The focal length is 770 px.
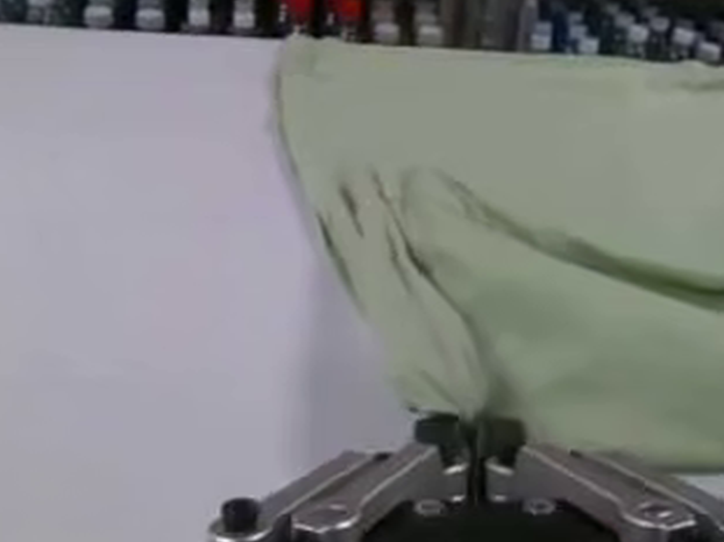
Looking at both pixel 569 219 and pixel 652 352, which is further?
pixel 569 219

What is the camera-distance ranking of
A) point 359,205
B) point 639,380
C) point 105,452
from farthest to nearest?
point 359,205 → point 639,380 → point 105,452

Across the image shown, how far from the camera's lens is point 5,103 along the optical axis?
0.389 metres

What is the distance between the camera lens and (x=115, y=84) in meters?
0.413

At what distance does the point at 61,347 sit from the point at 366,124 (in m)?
0.199

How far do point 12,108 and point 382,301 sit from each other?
0.227m

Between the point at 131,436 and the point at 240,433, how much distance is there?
0.102 feet

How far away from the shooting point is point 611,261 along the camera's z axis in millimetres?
296

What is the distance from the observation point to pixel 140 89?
41.3cm

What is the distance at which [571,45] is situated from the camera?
49.46 inches

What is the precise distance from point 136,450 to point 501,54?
35.8 cm

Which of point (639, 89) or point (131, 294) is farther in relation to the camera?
point (639, 89)

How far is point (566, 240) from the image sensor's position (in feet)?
1.000

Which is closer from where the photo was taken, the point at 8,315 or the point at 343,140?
the point at 8,315

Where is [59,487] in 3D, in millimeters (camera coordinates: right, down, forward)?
(-81, 58, 215)

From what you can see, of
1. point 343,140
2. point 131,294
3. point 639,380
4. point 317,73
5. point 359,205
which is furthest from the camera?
point 317,73

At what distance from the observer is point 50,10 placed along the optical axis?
1.140 m

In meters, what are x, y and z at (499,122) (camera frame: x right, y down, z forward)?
(0.075, -0.081, 0.411)

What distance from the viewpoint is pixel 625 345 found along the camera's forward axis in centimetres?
25.9

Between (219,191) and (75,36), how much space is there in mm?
196

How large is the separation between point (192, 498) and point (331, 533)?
0.064 m

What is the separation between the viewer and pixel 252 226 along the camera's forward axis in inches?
12.52

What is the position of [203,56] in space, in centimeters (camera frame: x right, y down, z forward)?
(-9.2, -12.5, 45.3)
